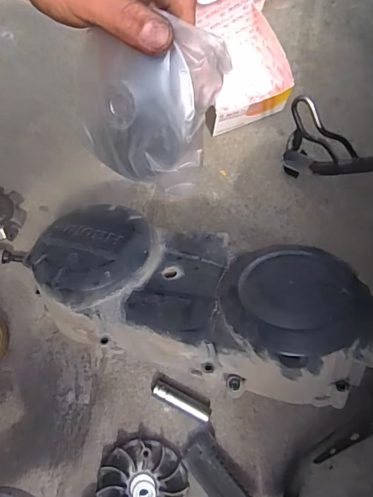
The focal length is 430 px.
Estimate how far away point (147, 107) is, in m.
0.302
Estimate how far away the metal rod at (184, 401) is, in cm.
56.6
